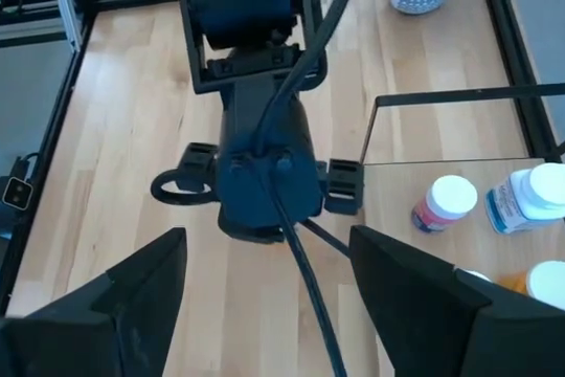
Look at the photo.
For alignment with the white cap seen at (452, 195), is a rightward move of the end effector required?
yes
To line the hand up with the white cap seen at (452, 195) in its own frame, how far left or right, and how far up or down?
0.183 meters right and 0.060 meters down
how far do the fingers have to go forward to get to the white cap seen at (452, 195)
roughly 0.192 meters
